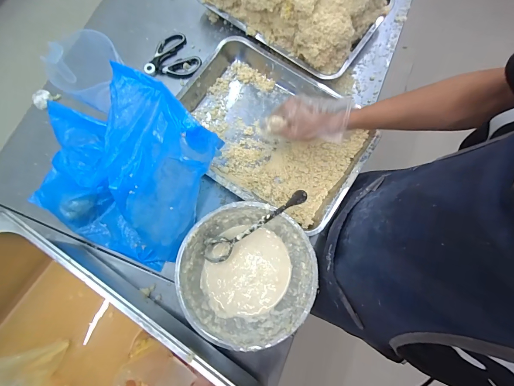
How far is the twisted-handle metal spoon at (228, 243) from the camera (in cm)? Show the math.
Opposite edges: (203, 257), (306, 199)
Real size across the view ≈ 21.2 cm
Size in the image = √((306 − 203)² + (257 − 199)²) = 118 px
Focal length ≈ 260 px
Depth = focal length × real size ÷ size in the image = 260 × 21.2 ÷ 118 = 46.7 cm
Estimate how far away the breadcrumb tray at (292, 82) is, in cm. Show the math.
Opposite edges: (188, 81), (352, 184)
Real size across the view ≈ 39.5 cm
Size in the image = √((352 − 188)² + (184 − 81)²) = 194 px
Depth = focal length × real size ÷ size in the image = 260 × 39.5 ÷ 194 = 52.9 cm
